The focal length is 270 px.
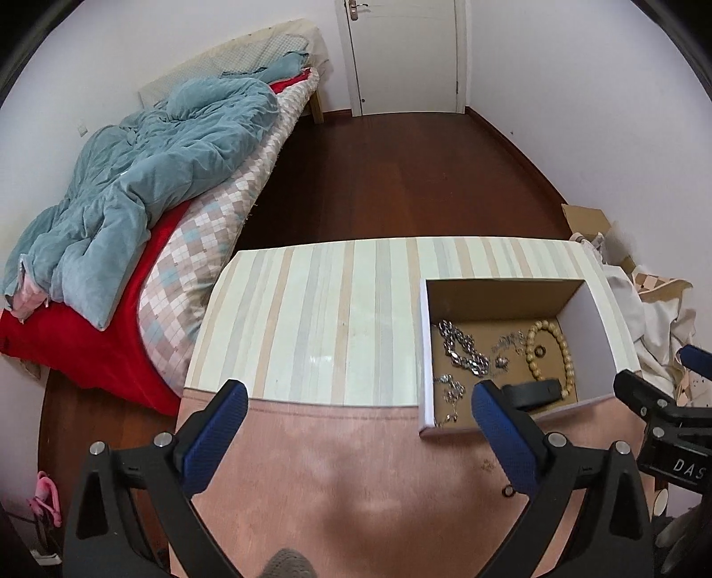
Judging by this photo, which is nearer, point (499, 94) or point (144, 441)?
point (144, 441)

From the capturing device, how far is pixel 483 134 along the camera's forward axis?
152.2 centimetres

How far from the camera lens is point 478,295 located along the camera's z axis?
0.769 feet

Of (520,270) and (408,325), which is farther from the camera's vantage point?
(520,270)

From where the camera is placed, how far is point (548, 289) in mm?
219

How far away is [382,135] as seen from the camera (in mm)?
1552

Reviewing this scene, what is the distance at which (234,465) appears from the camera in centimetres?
21.3

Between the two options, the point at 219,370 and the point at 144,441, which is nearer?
the point at 219,370

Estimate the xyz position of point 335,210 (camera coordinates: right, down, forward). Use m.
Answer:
(-0.096, -0.387, 1.111)

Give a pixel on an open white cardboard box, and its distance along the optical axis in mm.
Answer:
[586, 344], 199 mm

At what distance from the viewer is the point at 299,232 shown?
1053mm

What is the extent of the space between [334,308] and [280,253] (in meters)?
0.124

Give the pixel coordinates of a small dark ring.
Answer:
(508,490)

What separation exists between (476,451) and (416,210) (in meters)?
1.014

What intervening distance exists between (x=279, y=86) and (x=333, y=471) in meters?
1.570

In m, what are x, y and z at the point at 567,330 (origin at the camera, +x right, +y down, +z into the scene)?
(0.230, 0.032, 0.235)

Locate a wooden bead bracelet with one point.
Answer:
[565,351]

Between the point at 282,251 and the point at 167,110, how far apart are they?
125.9 centimetres

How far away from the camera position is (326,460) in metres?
0.213

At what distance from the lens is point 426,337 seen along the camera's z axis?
194 millimetres
